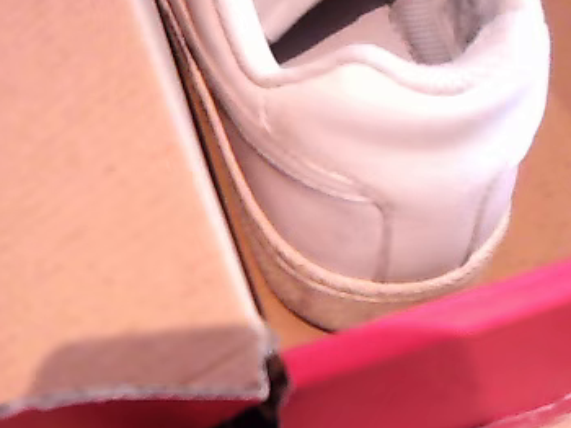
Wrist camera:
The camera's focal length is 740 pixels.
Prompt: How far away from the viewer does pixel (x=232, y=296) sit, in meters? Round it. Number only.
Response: 0.10

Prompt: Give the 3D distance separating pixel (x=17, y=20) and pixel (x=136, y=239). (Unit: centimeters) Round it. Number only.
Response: 6

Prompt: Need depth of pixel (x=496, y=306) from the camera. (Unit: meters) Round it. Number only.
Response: 0.10

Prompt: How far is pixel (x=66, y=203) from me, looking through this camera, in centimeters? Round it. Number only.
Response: 12

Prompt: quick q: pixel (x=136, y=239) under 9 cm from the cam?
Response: no

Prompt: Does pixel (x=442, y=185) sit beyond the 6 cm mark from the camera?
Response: yes

